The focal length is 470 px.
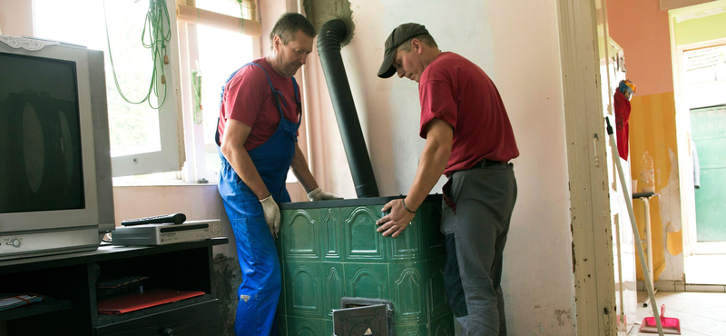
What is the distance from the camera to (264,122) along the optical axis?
7.40 ft

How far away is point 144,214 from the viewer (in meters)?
2.14

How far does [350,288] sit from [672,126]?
3.65m

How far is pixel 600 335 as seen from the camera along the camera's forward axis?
2.16 meters

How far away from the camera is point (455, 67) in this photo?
186 centimetres

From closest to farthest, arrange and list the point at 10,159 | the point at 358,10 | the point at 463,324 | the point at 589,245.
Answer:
the point at 10,159 → the point at 463,324 → the point at 589,245 → the point at 358,10

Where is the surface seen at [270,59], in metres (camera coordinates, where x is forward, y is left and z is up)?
(2.36, 0.47, 0.55)

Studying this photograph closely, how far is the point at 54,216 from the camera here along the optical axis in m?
1.33

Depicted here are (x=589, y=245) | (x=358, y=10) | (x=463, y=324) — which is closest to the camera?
(x=463, y=324)

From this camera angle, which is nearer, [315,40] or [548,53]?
[548,53]

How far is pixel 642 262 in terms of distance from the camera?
240cm

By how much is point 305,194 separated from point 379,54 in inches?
40.8

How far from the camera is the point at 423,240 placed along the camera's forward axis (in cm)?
200

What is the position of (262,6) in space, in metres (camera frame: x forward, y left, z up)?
(3.11, 0.67, 1.07)

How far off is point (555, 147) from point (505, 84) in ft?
1.35

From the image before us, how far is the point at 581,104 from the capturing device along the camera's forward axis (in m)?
2.20

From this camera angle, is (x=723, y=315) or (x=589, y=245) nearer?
(x=589, y=245)

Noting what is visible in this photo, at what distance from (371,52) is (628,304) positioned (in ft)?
7.05

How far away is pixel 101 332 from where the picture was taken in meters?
1.26

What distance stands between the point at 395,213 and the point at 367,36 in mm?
1450

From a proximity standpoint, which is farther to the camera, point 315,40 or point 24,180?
point 315,40

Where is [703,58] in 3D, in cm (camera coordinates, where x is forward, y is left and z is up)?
(675, -493, 158)

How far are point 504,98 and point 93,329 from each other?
2019mm
